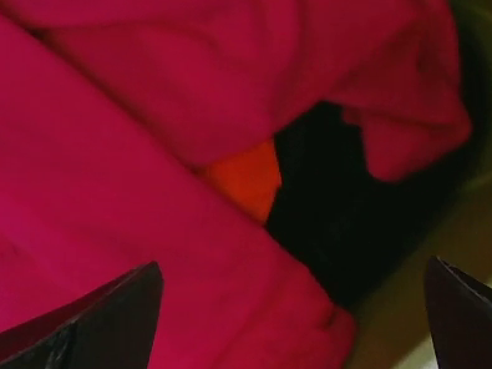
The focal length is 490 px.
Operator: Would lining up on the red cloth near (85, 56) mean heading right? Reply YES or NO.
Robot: NO.
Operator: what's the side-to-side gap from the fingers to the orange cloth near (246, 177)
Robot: Approximately 2.0 cm to the left.
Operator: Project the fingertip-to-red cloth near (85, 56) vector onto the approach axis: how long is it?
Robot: Something like 8.9 cm.
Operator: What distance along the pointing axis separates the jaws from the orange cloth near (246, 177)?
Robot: I'd say 7.1 cm.
